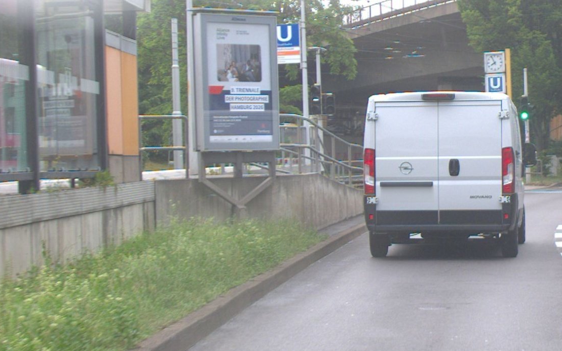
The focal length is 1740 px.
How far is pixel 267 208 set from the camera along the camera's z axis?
25.4 m

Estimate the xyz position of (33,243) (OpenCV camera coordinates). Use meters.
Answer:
(-2.39, 0.66, 16.88)

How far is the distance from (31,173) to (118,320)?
17.2 ft

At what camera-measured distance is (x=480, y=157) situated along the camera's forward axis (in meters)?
22.2

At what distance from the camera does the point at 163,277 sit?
15.3 metres

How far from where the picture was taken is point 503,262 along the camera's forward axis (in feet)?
72.7

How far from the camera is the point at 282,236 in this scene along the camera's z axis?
2100 centimetres

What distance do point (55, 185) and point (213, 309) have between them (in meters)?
3.92

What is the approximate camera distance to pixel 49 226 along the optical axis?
57.5ft

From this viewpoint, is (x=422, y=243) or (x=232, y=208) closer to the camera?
(x=422, y=243)

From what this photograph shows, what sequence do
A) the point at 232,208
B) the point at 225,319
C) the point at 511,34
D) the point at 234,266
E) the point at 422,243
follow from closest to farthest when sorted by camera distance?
the point at 225,319 < the point at 234,266 < the point at 422,243 < the point at 232,208 < the point at 511,34

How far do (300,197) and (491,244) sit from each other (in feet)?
12.8

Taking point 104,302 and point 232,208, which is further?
point 232,208

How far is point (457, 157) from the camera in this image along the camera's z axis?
73.2ft

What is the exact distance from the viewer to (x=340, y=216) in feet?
95.1

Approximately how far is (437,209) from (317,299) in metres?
5.50

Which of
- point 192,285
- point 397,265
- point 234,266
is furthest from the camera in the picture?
point 397,265

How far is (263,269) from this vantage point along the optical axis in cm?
1855

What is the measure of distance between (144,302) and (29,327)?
1635mm

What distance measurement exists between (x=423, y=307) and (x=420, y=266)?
18.2 feet

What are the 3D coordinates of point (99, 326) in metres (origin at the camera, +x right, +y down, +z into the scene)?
(-1.22, 1.00, 11.66)

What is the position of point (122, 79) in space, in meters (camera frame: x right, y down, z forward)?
(-1.99, -1.20, 21.84)
